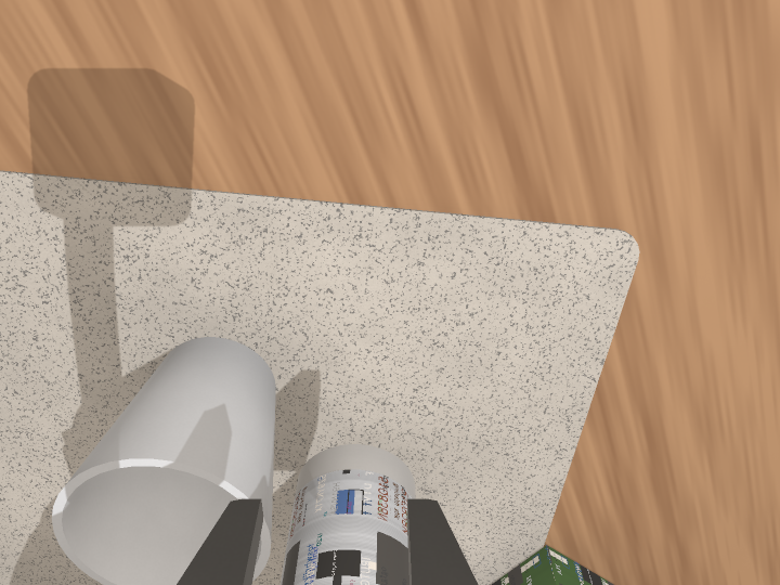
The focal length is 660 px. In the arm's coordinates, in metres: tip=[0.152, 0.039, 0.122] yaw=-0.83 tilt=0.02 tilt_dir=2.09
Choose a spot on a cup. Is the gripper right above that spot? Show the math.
Cup: at (182, 430)
Spot straight below the gripper: (357, 280)
Error right in the image ≈ -0.052 m
Error up in the image ≈ -0.019 m
Image right, in the arm's axes = (cos(yaw), sin(yaw)) = (cos(-0.83), sin(-0.83)) = (0.675, -0.738)
Image up, in the arm's axes = (-sin(yaw), cos(yaw)) = (0.738, 0.675)
Move = error right × image right + error up × image up = -0.052 × (0.675, -0.738) + (-0.019) × (0.738, 0.675) = (-0.049, 0.026) m
Target = tip + move = (0.152, 0.039) + (-0.049, 0.026) = (0.103, 0.065) m
Length of the move = √((-0.049)² + 0.026²) = 0.055 m
Lined up (within 0.02 m)? 0.055 ≥ 0.02, so no
